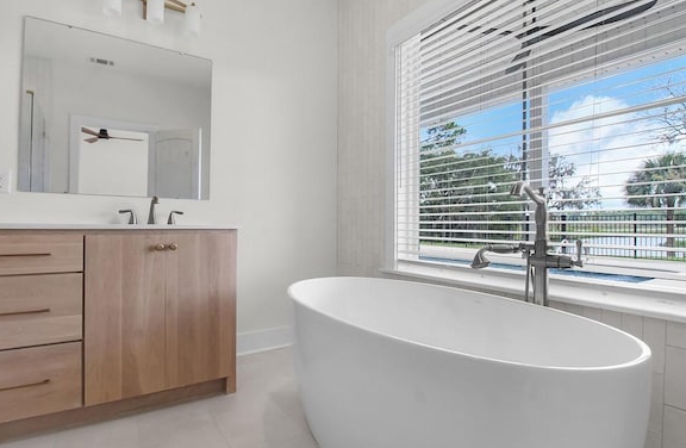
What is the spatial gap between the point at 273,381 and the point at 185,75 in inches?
75.9

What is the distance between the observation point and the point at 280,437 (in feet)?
5.23

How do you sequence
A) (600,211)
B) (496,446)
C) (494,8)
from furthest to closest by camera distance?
(494,8) > (600,211) > (496,446)

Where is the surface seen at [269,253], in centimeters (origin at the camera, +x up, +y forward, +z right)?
(-21, 275, -53)

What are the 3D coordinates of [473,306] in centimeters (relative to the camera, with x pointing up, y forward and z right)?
(-37, 175, 58)

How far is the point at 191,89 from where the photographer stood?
7.92ft

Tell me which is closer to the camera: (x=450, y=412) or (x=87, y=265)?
(x=450, y=412)

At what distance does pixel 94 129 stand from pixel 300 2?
173 centimetres

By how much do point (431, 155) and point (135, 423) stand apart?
6.84ft

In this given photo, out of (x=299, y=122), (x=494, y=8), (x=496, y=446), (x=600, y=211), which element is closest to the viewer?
(x=496, y=446)

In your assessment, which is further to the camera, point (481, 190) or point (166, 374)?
point (481, 190)

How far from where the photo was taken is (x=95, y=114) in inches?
84.0

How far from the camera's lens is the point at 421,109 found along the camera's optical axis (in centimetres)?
244

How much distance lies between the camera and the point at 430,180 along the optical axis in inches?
94.4

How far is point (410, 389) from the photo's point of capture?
40.0 inches

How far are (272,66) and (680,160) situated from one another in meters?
2.35

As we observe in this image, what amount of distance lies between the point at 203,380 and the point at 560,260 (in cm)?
170

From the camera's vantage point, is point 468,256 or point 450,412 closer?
point 450,412

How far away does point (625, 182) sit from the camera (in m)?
1.53

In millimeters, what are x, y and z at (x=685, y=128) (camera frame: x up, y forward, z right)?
(333, 1379, 1189)

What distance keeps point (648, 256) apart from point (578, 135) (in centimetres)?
56

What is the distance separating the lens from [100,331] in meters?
1.63

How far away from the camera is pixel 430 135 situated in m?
2.40
